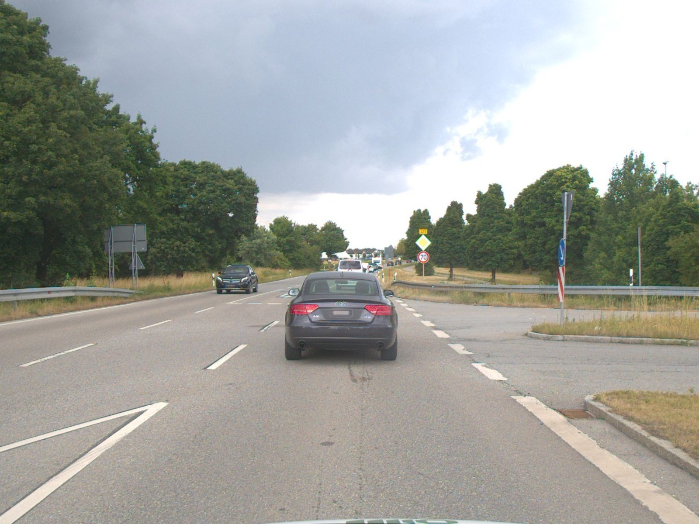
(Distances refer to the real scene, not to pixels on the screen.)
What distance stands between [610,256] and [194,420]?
4508 cm

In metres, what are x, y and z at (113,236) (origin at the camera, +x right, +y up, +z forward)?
(-11.86, 1.23, 35.74)

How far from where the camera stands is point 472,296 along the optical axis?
29174 mm

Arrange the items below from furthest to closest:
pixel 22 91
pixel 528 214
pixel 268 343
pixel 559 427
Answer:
pixel 528 214
pixel 22 91
pixel 268 343
pixel 559 427

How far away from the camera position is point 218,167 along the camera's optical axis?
62861mm

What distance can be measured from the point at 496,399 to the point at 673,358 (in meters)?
5.18

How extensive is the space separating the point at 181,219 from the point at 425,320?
143ft

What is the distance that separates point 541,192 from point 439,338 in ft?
141

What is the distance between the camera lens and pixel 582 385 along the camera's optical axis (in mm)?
9143

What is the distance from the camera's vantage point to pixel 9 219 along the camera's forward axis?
26.0 meters

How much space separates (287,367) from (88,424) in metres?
4.13

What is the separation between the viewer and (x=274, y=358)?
11.7m

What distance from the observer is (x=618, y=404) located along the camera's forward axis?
282 inches

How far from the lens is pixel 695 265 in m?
32.1

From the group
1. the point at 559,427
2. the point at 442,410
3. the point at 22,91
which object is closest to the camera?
the point at 559,427

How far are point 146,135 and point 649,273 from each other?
2972cm

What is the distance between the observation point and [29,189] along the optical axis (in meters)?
26.2

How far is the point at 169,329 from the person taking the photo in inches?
656

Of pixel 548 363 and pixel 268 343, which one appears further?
pixel 268 343

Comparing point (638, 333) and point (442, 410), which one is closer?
point (442, 410)

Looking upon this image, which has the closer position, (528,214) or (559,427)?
(559,427)

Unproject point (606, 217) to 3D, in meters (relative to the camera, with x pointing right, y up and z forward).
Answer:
(17.19, 2.83, 46.80)

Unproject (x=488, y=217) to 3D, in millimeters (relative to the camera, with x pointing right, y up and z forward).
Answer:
(14662, 4441, 73917)
